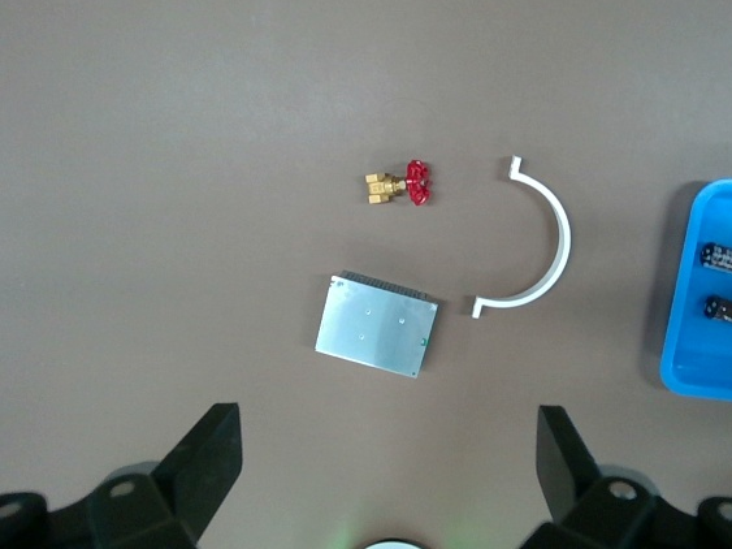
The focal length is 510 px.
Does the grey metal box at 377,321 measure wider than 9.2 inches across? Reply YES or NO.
NO

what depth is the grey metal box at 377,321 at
About 60.5 centimeters.

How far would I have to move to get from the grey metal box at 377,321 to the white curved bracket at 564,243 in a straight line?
My estimate is 24.0 centimeters.

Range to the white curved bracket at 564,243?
Estimated at 59.3 centimeters.

